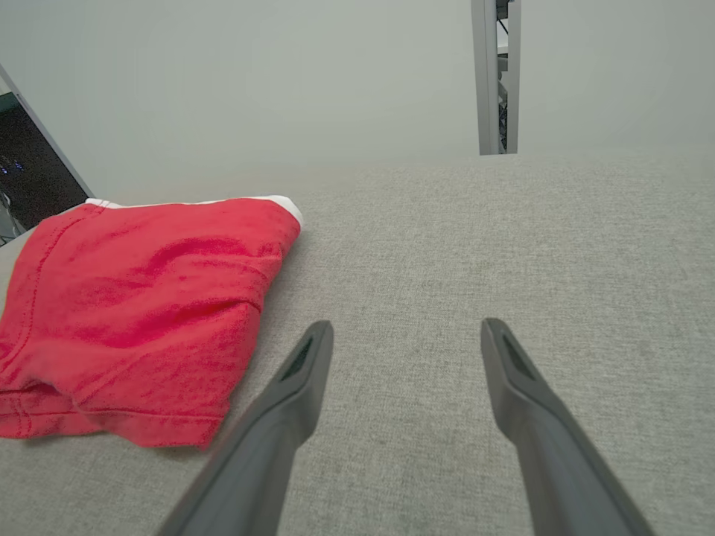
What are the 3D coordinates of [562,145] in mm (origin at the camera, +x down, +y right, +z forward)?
(-207, 344, 596)

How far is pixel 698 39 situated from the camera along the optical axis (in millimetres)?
452

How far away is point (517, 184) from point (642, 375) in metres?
0.192

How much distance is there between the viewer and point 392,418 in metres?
0.150

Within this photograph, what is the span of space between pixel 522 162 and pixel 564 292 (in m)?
0.192

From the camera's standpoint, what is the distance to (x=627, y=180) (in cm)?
25.8

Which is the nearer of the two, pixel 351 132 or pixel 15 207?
pixel 351 132

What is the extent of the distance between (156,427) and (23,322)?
117mm

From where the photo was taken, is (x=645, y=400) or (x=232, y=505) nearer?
(x=232, y=505)

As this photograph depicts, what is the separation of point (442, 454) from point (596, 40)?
2.047 feet

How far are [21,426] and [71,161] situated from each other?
1.002 m

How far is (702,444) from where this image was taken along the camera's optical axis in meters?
0.109

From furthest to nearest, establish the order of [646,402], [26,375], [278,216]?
1. [278,216]
2. [26,375]
3. [646,402]

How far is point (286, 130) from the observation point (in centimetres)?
74.6

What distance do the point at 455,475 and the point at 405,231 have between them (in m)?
0.170

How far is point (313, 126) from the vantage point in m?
0.722

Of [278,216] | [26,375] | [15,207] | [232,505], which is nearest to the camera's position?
[232,505]

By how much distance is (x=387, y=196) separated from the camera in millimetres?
320

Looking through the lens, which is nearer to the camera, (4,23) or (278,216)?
(278,216)

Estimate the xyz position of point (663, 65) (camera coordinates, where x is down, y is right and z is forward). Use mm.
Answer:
(-291, 432, 484)

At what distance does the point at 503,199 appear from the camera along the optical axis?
0.270 metres

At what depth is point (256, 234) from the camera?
23.1 centimetres

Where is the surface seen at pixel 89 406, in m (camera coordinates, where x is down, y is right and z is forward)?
(0.057, -0.110, 0.159)
